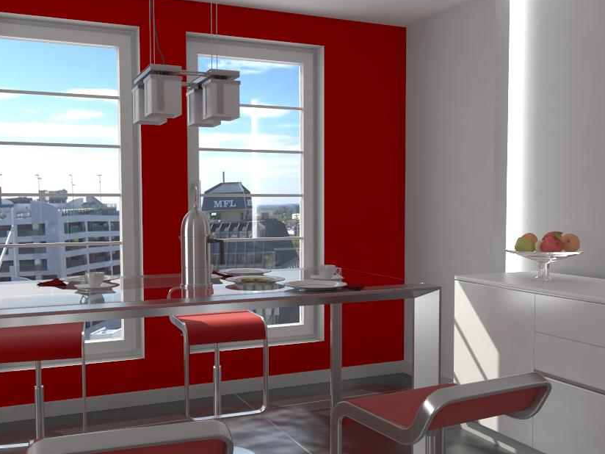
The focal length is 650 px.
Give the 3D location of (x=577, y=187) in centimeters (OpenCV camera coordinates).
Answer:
(157, -22, 379)

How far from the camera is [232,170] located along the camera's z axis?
450 cm

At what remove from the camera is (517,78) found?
420cm

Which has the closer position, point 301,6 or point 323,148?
point 301,6

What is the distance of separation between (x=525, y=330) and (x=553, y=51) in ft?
5.73

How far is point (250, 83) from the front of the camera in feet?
14.9

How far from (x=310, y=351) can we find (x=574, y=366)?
6.80 ft

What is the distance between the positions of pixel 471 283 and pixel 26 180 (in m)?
2.69

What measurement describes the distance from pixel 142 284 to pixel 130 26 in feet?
7.73

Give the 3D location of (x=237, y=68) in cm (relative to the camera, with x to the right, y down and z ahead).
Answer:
(-45, -109, 449)

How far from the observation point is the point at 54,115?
13.1 ft

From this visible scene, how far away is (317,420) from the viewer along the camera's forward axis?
3.86 meters

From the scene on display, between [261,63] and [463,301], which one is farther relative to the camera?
[261,63]

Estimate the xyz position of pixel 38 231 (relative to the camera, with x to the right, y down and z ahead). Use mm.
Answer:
(-1630, 29, 3963)

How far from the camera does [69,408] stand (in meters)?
3.93

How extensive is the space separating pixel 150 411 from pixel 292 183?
184cm

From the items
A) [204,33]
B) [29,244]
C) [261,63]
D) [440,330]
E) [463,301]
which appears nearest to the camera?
[440,330]

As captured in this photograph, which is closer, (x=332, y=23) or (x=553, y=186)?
(x=553, y=186)

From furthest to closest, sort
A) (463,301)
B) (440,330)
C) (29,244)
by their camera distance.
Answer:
1. (29,244)
2. (463,301)
3. (440,330)

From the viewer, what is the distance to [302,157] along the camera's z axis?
472 centimetres

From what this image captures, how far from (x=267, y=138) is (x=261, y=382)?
1704mm

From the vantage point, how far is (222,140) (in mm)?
4458

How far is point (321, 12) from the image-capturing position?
4.51m
